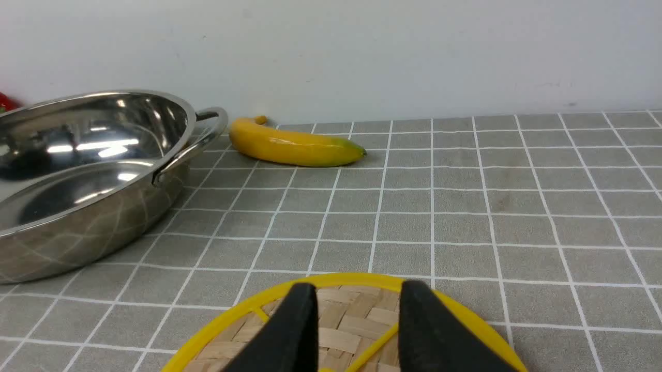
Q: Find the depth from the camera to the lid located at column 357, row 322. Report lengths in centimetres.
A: 28.2
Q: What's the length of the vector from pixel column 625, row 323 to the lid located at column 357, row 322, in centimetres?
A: 16.0
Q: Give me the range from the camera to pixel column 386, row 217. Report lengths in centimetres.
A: 40.4
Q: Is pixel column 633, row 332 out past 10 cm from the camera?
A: yes
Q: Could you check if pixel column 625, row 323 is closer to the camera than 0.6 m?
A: yes
